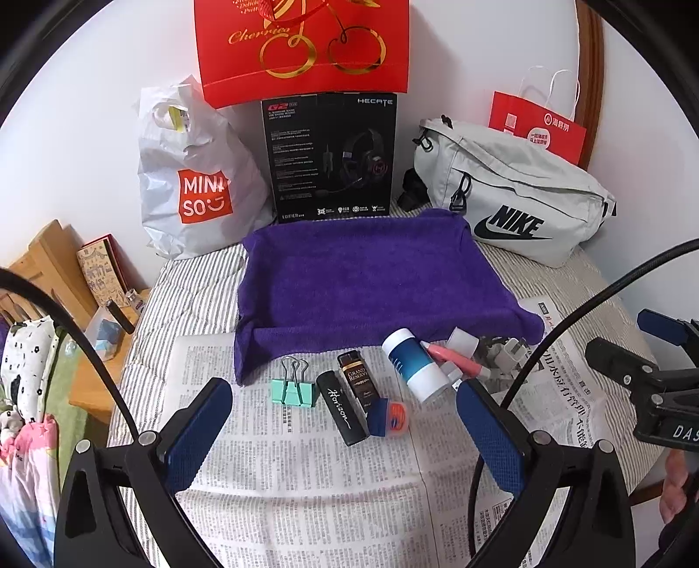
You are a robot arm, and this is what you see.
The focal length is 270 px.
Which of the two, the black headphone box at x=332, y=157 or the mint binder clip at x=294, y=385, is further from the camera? black headphone box
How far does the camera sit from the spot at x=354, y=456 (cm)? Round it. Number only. 22
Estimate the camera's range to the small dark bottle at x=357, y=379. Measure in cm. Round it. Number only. 26
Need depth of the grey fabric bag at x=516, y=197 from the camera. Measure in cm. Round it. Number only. 35
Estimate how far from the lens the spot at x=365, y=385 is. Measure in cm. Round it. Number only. 26
